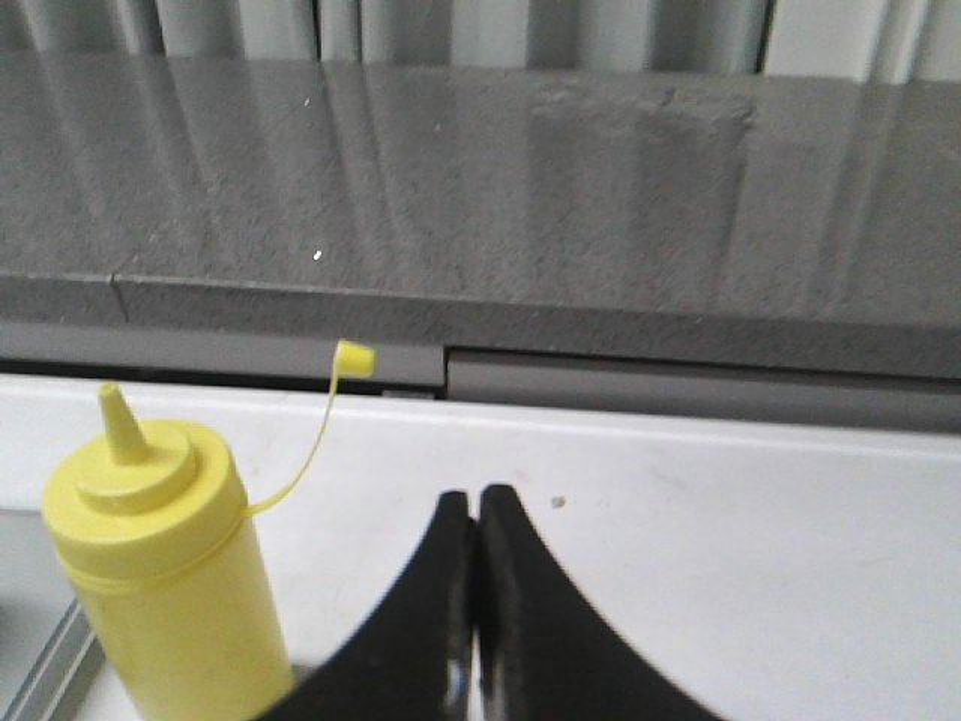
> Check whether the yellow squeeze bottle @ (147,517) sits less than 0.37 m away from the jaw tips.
Yes
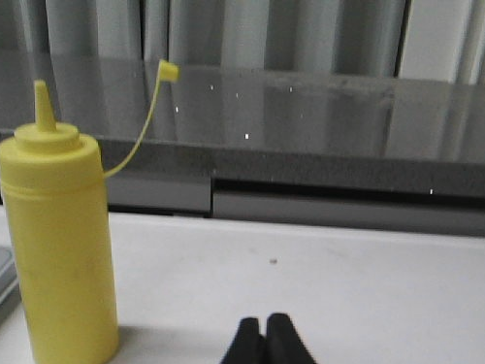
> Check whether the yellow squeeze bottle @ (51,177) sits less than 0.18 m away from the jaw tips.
No
